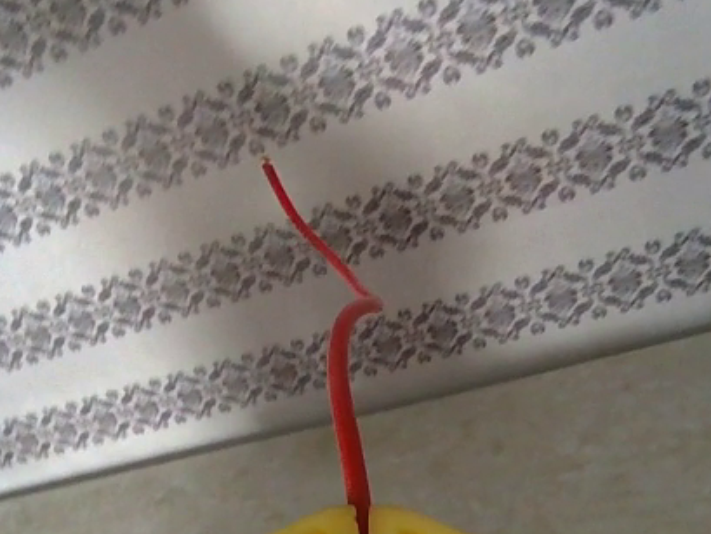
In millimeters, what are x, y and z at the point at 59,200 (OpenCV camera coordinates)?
(-281, -63, 650)

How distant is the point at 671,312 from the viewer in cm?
64.6

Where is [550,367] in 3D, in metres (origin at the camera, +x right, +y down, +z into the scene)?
(0.196, 0.102, 0.688)

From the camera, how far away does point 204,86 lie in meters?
0.578

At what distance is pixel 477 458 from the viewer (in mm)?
624

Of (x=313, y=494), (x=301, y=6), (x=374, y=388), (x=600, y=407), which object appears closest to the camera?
(x=301, y=6)

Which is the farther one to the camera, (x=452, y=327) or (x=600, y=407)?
(x=452, y=327)

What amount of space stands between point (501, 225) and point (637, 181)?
119 mm

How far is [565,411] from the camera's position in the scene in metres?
0.627

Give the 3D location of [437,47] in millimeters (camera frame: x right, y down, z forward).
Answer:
(64, -172, 542)

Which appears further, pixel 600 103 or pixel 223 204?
pixel 223 204

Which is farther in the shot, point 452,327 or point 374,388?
point 374,388

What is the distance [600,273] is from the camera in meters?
0.634

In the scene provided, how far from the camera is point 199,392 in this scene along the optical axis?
76.4 centimetres

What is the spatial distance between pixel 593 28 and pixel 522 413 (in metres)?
0.344

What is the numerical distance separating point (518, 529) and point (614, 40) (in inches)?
15.40

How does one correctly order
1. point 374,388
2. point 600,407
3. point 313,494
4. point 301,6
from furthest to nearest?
1. point 374,388
2. point 313,494
3. point 600,407
4. point 301,6

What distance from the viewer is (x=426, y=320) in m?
0.681

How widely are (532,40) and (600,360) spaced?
1.024 ft

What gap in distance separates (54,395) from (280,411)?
26.8 cm

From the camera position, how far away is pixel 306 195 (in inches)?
24.52

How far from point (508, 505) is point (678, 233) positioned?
281 millimetres

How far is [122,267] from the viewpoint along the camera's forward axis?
2.242 feet
